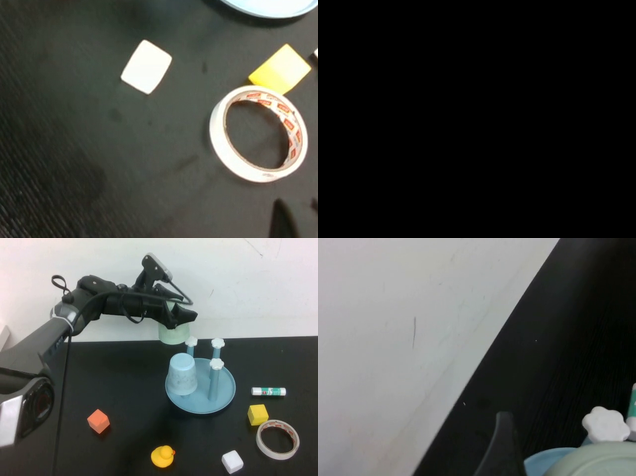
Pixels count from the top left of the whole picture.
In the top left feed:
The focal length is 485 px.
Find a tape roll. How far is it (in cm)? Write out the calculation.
Pixel: (257, 133)
Edge pixels: (223, 99), (294, 171)
Apparent span = sqrt((294 - 223)**2 + (171 - 99)**2) = 101 px
Physical span ~ 9.3 cm
Distance from the camera = focal length * physical span / apparent span = 485 * 9.3 / 101 = 44.7 cm
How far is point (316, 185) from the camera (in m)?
0.481
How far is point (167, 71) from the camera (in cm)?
48.8
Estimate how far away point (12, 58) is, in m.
0.452
